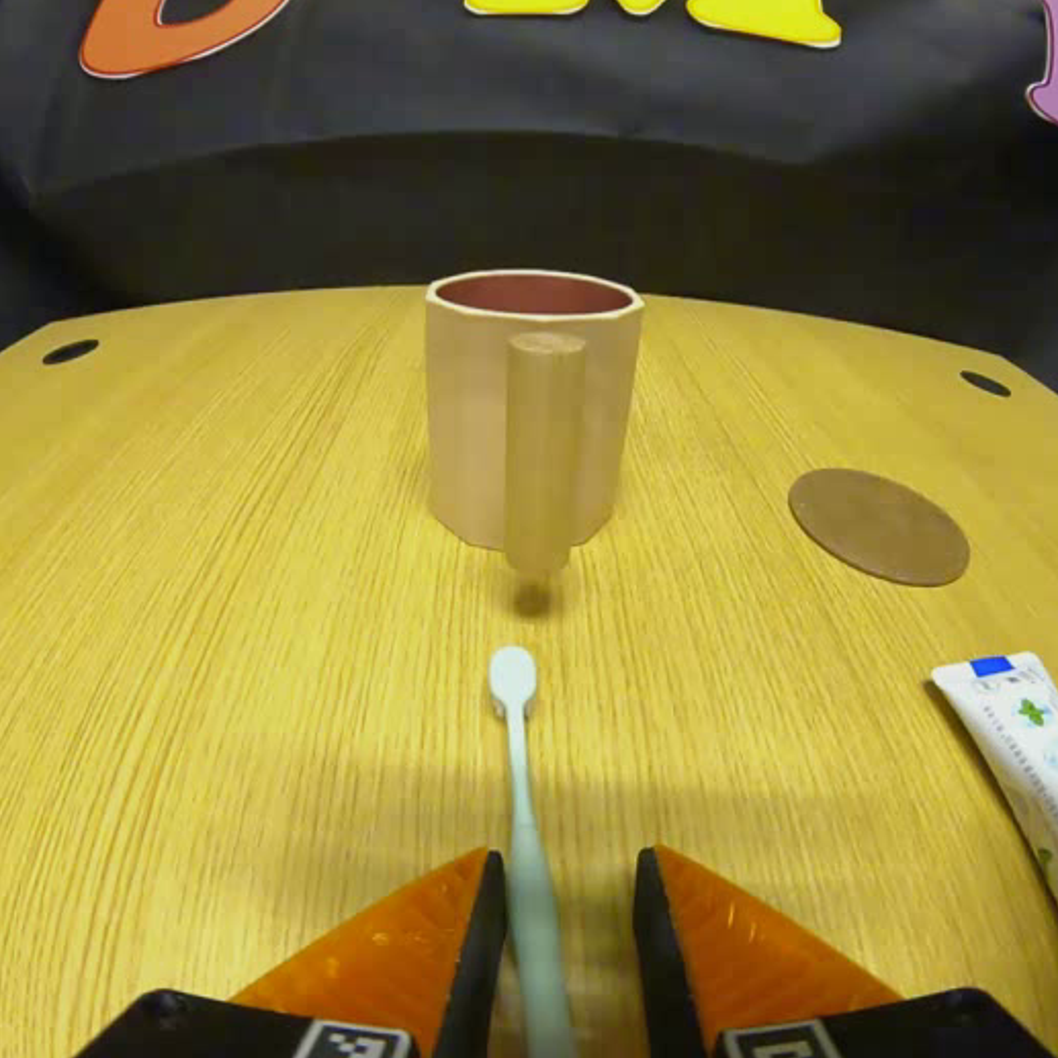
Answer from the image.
would the beige cup located at <526, 332> be more than 10 centimeters across
Return JSON.

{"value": false}

What distance is the toothbrush located at <545, 991> from the camera at (cm)? Return JSON.

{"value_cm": 11.8}

Estimate depth: the beige cup located at <526, 332>. Use cm. Return JSON.

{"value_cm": 17.4}

